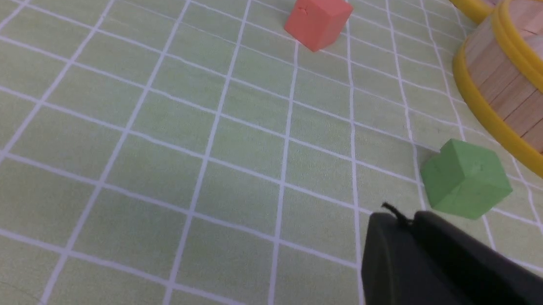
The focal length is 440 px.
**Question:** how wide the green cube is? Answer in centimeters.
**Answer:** 5.6

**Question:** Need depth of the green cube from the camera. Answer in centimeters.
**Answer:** 28.2

